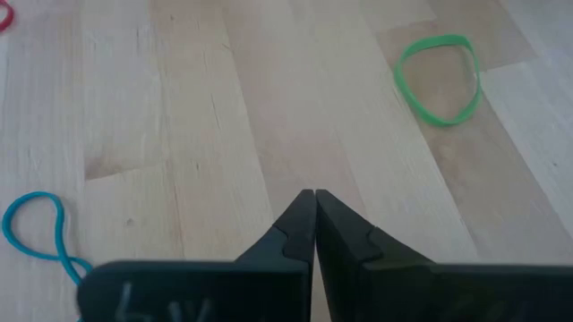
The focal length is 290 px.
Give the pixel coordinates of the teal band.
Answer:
[36,233]

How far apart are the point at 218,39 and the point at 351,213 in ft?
0.510

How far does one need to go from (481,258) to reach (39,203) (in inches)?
8.85

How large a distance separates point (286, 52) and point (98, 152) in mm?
126

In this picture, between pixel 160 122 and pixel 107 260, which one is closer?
pixel 107 260

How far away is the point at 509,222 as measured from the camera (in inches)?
5.81

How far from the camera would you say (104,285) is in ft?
0.113

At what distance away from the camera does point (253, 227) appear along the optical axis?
0.481 ft

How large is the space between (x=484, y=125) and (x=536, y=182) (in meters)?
0.039

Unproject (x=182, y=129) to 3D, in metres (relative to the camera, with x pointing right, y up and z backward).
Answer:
(-0.060, 0.019, -0.167)

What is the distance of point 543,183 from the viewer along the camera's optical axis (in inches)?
6.10

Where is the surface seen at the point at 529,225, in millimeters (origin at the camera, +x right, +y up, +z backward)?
(123, -32, -147)

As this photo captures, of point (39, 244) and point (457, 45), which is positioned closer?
point (39, 244)

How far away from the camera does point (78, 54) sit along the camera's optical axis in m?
0.186

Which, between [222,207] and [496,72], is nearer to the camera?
[222,207]

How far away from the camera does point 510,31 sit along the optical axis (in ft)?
0.634

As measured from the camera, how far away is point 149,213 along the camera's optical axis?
149 mm

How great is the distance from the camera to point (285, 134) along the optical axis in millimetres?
166
